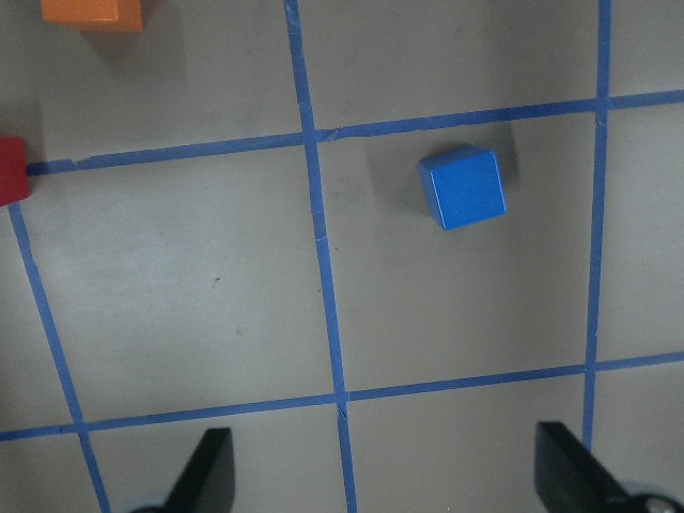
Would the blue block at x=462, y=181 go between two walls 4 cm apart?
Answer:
no
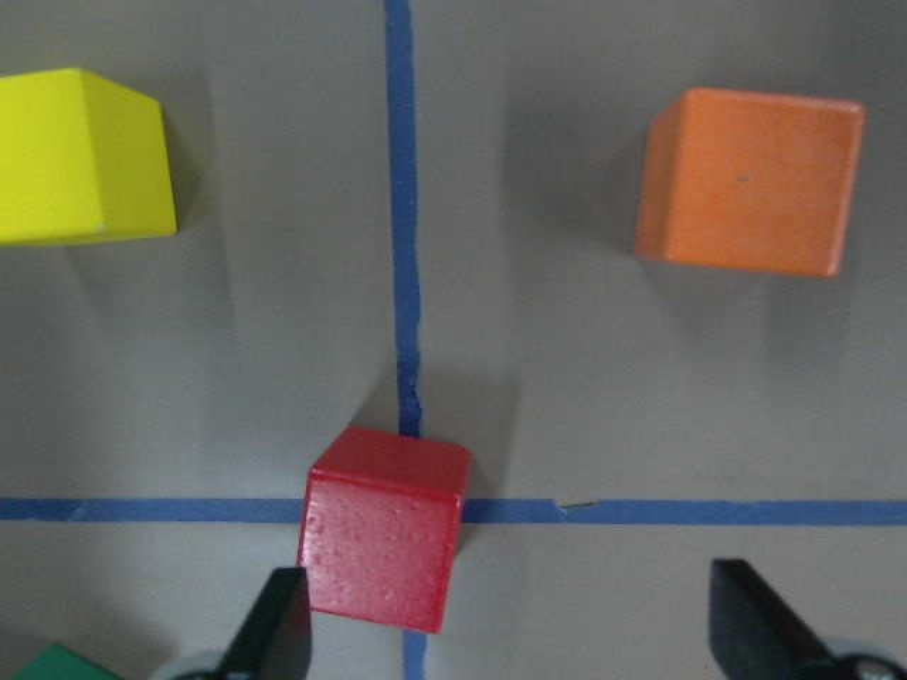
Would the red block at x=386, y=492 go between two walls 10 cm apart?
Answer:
yes
